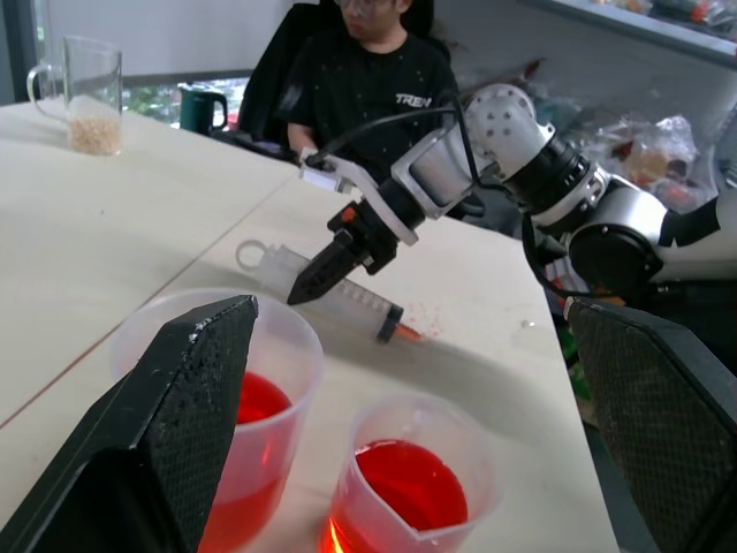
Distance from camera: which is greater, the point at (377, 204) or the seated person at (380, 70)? The seated person at (380, 70) is further.
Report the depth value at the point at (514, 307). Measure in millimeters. Depth: 521 mm.
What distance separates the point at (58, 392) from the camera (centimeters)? I'd say 27.0 cm.
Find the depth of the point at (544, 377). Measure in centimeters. Somewhere near 41.9 cm.
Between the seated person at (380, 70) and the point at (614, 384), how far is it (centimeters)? Estimated: 111.1 cm.
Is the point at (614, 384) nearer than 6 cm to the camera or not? no
